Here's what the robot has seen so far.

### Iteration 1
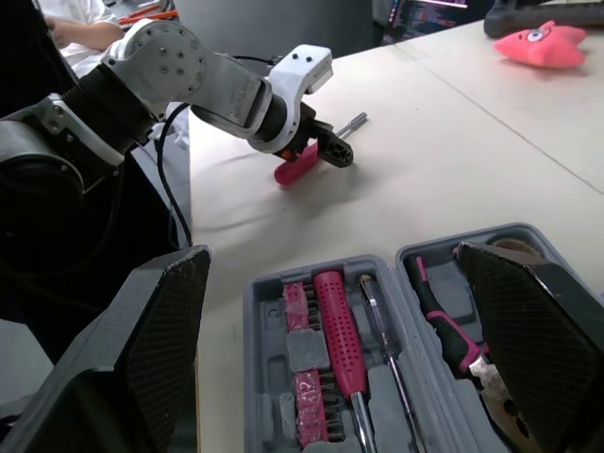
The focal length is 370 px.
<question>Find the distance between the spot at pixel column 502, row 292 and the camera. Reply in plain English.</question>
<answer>The spot at pixel column 502, row 292 appears at a camera distance of 3.2 inches.</answer>

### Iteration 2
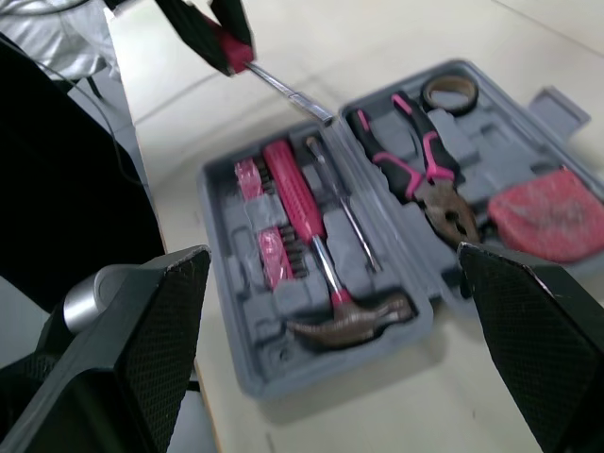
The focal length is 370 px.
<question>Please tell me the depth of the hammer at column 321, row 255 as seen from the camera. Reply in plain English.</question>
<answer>From the lens, the hammer at column 321, row 255 is about 9.7 inches away.</answer>
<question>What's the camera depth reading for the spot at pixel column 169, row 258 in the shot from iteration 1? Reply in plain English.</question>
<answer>Along the camera's viewing axis, the spot at pixel column 169, row 258 in the shot from iteration 1 is 3.3 inches out.</answer>
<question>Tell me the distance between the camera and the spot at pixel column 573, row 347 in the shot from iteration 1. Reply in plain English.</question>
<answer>The depth at the spot at pixel column 573, row 347 in the shot from iteration 1 is 2.4 inches.</answer>

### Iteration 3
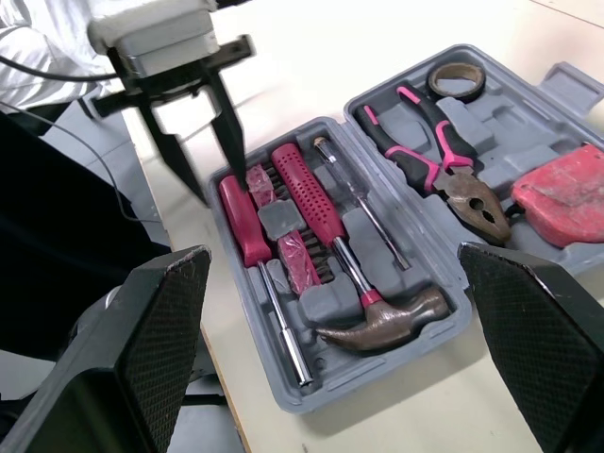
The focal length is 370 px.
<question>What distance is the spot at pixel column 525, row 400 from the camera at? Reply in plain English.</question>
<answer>The depth at the spot at pixel column 525, row 400 is 2.9 inches.</answer>
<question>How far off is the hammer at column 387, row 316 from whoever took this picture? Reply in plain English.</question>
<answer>Seen from the camera, the hammer at column 387, row 316 lies at a depth of 8.3 inches.</answer>
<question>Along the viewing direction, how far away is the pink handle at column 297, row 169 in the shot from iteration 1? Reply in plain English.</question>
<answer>Along the camera's viewing axis, the pink handle at column 297, row 169 in the shot from iteration 1 is 16.7 inches out.</answer>
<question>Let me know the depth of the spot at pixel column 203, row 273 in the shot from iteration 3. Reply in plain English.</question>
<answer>The spot at pixel column 203, row 273 in the shot from iteration 3 sits 3.8 inches from the camera.</answer>
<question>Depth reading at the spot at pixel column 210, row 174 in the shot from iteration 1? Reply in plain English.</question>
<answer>The spot at pixel column 210, row 174 in the shot from iteration 1 appears at a camera distance of 18.7 inches.</answer>
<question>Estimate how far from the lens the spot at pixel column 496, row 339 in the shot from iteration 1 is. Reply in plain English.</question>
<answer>The z-distance from the camera to the spot at pixel column 496, row 339 in the shot from iteration 1 is 3.3 inches.</answer>
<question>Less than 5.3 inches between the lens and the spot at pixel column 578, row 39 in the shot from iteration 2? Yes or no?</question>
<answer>No</answer>
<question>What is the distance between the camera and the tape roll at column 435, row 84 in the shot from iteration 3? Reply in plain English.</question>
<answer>The photo places the tape roll at column 435, row 84 in the shot from iteration 3 at a depth of 11.7 inches.</answer>
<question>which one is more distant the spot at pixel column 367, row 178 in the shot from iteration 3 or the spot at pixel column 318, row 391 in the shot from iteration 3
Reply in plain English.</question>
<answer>Ranking the spot at pixel column 367, row 178 in the shot from iteration 3 and the spot at pixel column 318, row 391 in the shot from iteration 3 by depth, the farther comes out as the spot at pixel column 367, row 178 in the shot from iteration 3.</answer>
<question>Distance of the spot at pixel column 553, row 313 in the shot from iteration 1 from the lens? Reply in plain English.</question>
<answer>The estimated depth of the spot at pixel column 553, row 313 in the shot from iteration 1 from the camera is 2.6 inches.</answer>
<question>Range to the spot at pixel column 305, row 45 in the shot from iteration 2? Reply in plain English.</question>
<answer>From where the picture was taken, the spot at pixel column 305, row 45 in the shot from iteration 2 is about 16.2 inches away.</answer>
